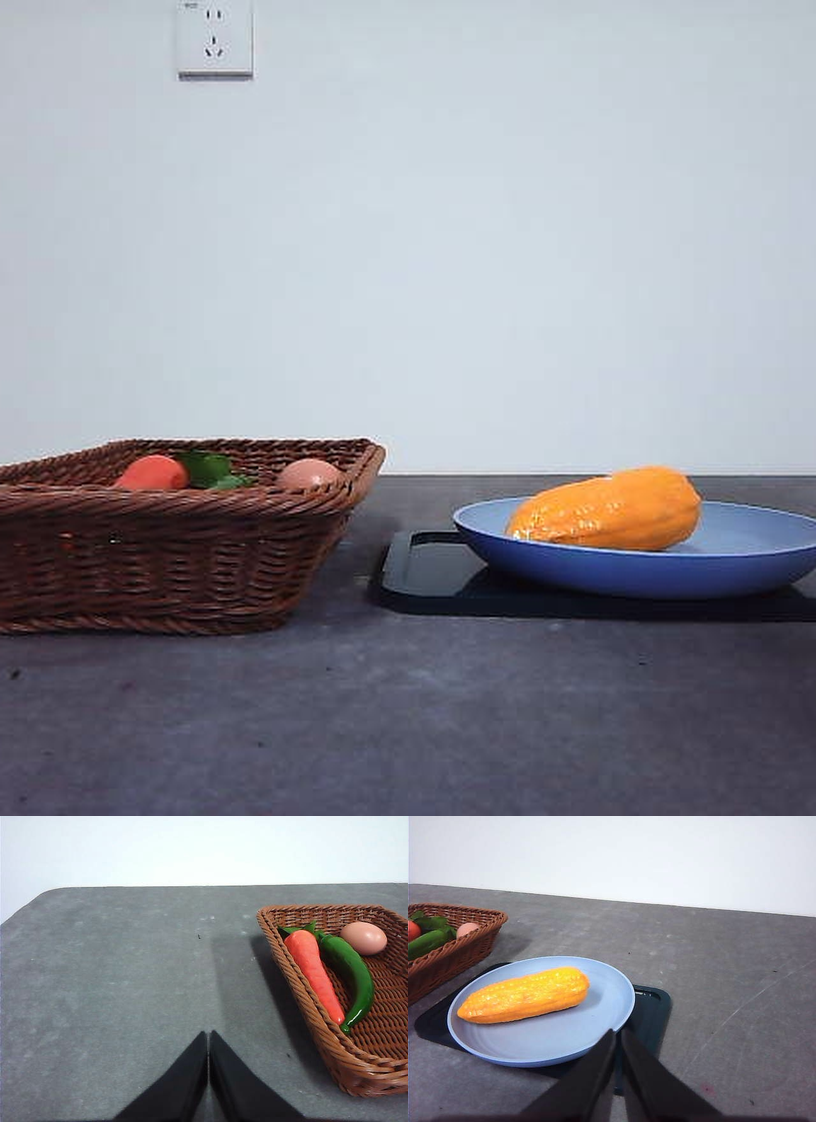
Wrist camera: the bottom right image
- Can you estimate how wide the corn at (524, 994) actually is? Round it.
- 5 cm
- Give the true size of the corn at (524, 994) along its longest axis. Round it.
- 14 cm
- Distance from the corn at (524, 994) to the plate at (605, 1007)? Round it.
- 9 cm
